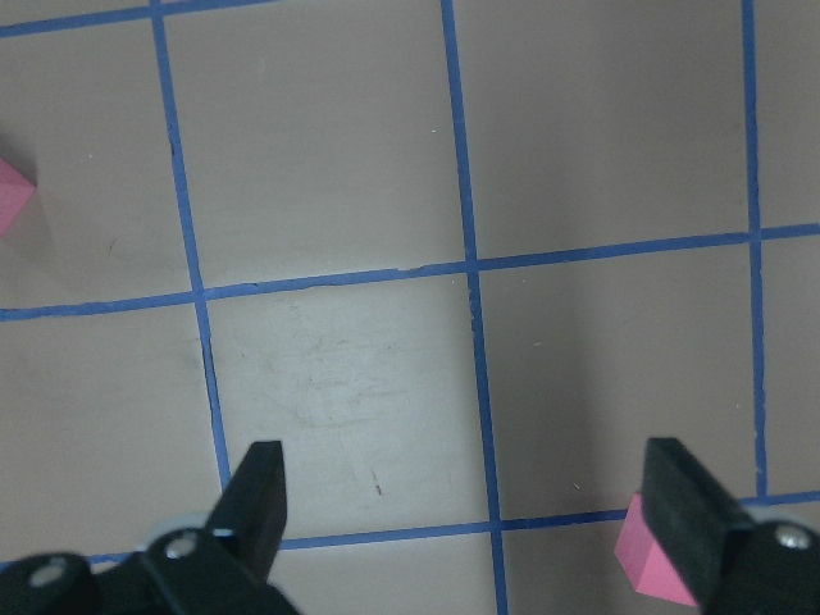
Query: Please tell me if, in the camera image, the end effector must shift up or down to be aimed at the pink cube at (654, 575).
Result: down
Query: On which side, left or right, of the fingers is the pink cube at (654, 575)?
Result: right
Query: how far forward must the claw go to be level with the pink cube at (654, 575)
Give it in inches. No need to be exact.
Result: 11
